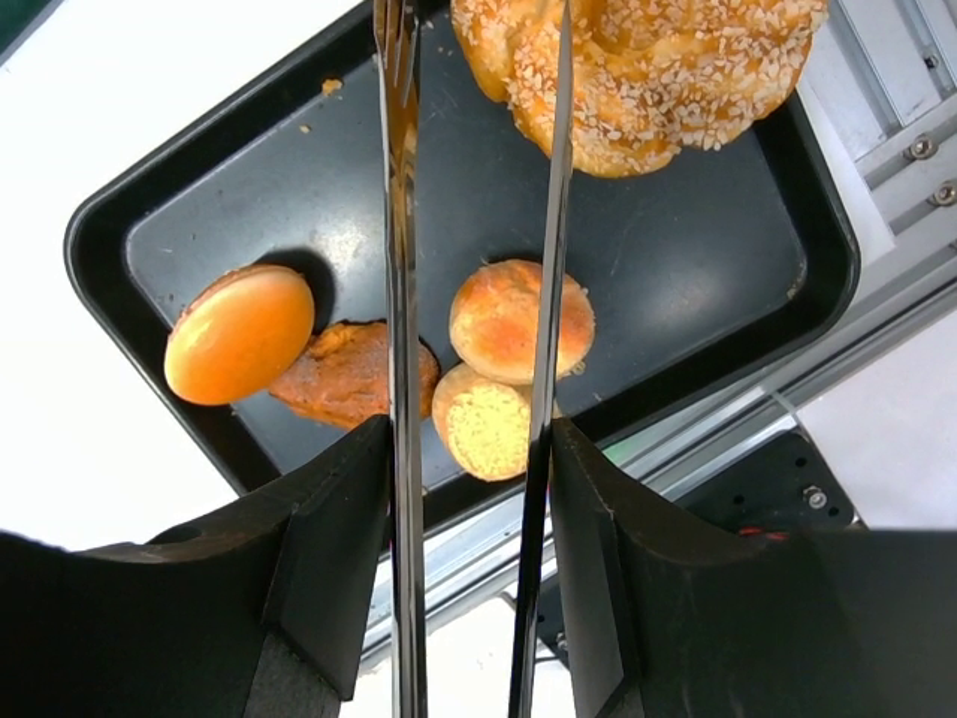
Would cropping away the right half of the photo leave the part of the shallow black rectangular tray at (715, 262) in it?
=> no
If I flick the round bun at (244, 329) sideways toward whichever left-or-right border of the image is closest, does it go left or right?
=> left
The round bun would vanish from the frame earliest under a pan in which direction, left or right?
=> right
